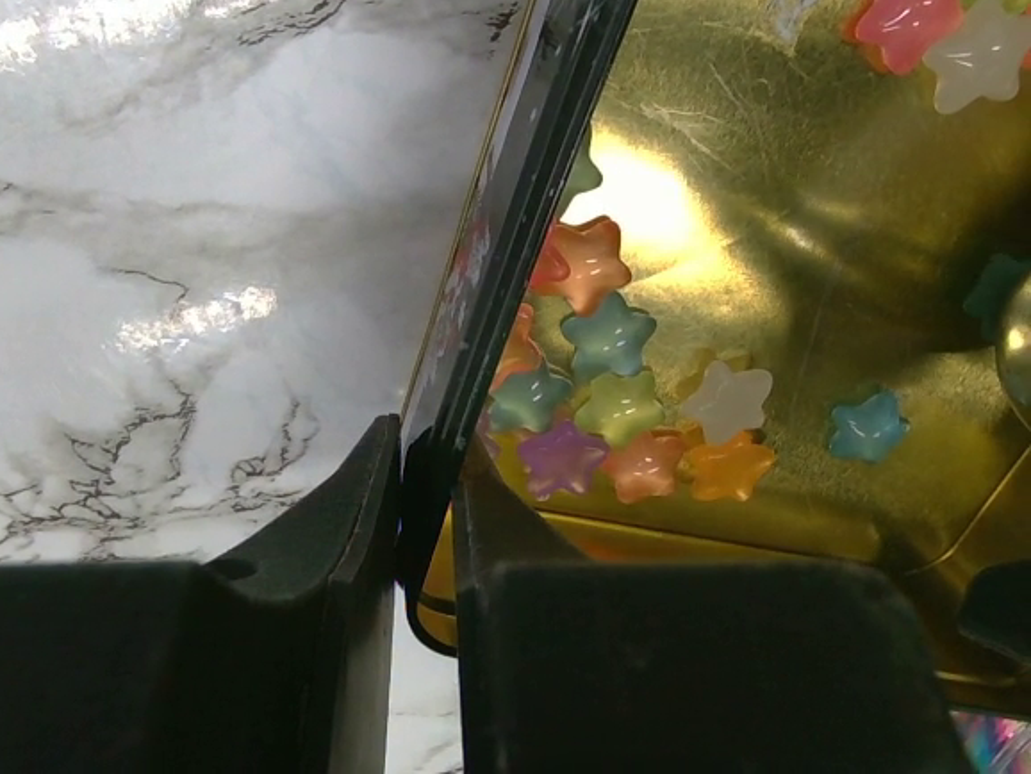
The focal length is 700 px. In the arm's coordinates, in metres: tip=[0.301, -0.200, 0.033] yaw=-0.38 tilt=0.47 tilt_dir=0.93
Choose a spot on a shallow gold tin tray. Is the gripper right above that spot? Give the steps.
Shallow gold tin tray: at (814, 220)
Going straight down, the gripper lands at: (435, 442)
Offset right in the picture ≈ 0.085 m
Offset up in the picture ≈ 0.043 m
Picture right, in the arm's axes = (cos(yaw), sin(yaw)) = (cos(-0.38), sin(-0.38)) = (0.929, -0.371)
Picture up, in the arm's axes = (-sin(yaw), cos(yaw)) = (0.371, 0.929)
Move = offset right × picture right + offset up × picture up = 0.085 × (0.929, -0.371) + 0.043 × (0.371, 0.929) = (0.095, 0.008) m
Goal = tip + move = (0.301, -0.200) + (0.095, 0.008) = (0.396, -0.192) m
Distance to move = √(0.095² + 0.008²) = 0.095 m
Lined up (within 0.02 m)? 0.095 ≥ 0.02, so no
